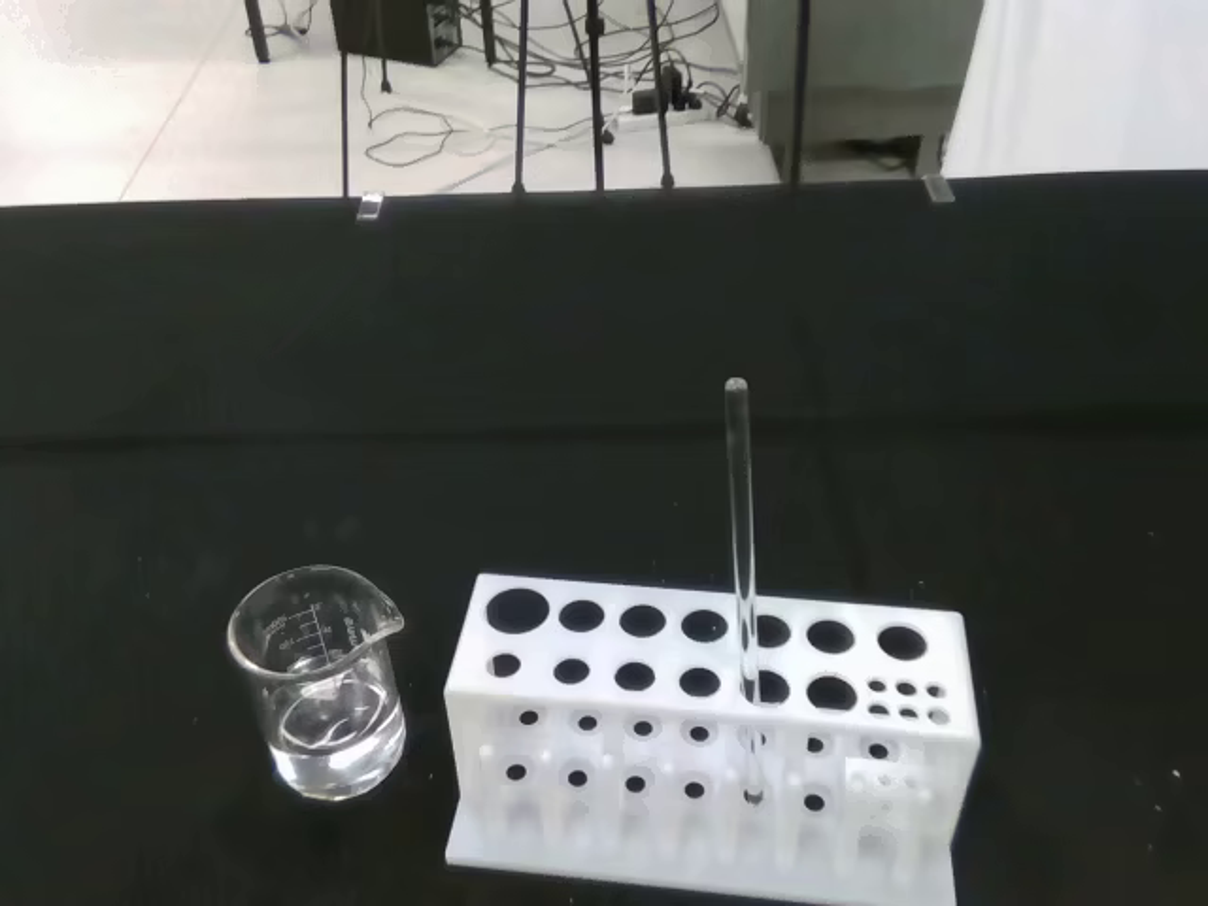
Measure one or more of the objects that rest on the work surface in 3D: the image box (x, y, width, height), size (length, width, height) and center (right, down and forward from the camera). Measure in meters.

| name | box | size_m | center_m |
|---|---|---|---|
| glass beaker | [226, 566, 180, 234] | [0.070, 0.069, 0.096] | [-0.134, 0.113, 0.553] |

